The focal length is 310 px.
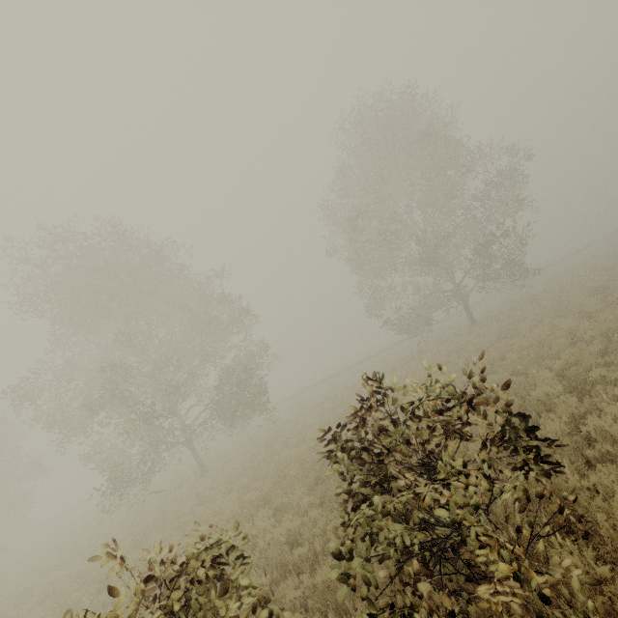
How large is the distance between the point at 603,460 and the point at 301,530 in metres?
6.08

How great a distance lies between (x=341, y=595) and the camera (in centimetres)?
288

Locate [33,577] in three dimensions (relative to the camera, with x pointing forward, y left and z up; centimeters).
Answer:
(1540, 1374, -1340)

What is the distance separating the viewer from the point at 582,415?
6445 millimetres

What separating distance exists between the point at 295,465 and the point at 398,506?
1015 centimetres

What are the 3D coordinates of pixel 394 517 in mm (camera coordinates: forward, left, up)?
(3361, -930, -2264)

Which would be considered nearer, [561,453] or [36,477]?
[561,453]

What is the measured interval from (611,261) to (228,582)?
29.3m

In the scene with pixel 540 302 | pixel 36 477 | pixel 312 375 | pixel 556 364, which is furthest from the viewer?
pixel 312 375

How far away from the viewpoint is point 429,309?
1038 inches

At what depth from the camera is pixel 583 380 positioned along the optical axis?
25.2 feet

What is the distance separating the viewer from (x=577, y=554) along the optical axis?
138 inches

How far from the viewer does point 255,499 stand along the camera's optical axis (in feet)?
35.6

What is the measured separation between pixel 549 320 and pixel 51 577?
25349mm

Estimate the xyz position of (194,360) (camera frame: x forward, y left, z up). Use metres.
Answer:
(25.80, 9.55, -4.31)

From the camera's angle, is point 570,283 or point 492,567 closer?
point 492,567

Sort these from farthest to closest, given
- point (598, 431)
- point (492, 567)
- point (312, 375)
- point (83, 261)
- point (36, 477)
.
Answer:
1. point (312, 375)
2. point (36, 477)
3. point (83, 261)
4. point (598, 431)
5. point (492, 567)

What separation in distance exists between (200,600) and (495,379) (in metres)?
10.4

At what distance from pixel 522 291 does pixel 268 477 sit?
29.3 meters

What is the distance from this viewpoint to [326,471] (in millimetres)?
10156

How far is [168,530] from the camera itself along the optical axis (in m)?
12.1

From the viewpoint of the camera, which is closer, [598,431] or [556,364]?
[598,431]
